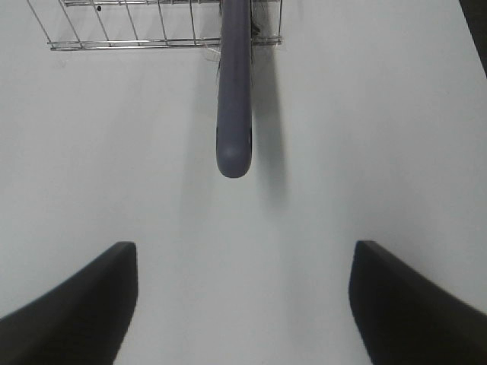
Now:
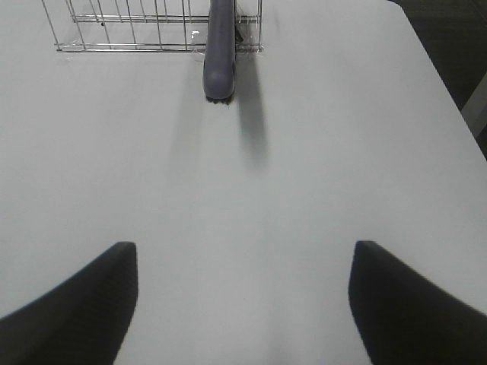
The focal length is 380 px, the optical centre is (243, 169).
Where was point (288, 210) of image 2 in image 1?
[309, 261]
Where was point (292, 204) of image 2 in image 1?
[313, 254]
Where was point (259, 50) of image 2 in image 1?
[278, 43]
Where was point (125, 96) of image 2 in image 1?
[131, 112]
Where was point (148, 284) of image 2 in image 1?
[166, 350]
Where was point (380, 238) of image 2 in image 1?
hidden
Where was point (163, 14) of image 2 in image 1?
out of view
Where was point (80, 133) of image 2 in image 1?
[85, 164]
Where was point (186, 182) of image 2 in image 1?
[200, 226]
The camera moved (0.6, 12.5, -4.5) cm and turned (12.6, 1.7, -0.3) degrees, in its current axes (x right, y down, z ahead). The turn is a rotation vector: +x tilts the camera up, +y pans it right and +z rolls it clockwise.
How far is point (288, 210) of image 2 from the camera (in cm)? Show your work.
In image 1: (309, 261)
Lens distortion: small
Corrected for the turn = (309, 261) rotated by (-12.6, -1.7, 0.3) degrees = (302, 356)
Parallax in y = 356 - 210 = 146 px
Pixels from centre = 356 - 169 = 187 px
Depth = (focal length * move down - pixels from centre * move ahead) / parallax = (380 * 12.5 - 187 * (-4.5)) / 146 = (4750 - (-841.5)) / 146 = 5591.5 / 146 = 38.3 cm
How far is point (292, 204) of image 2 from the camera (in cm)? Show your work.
In image 1: (313, 254)
Lens distortion: small
Corrected for the turn = (313, 254) rotated by (-12.6, -1.7, 0.3) degrees = (306, 348)
Parallax in y = 348 - 204 = 144 px
Pixels from centre = 348 - 169 = 179 px
Depth = (focal length * move down - pixels from centre * move ahead) / parallax = (380 * 12.5 - 179 * (-4.5)) / 144 = (4750 - (-805.5)) / 144 = 5555.5 / 144 = 38.6 cm
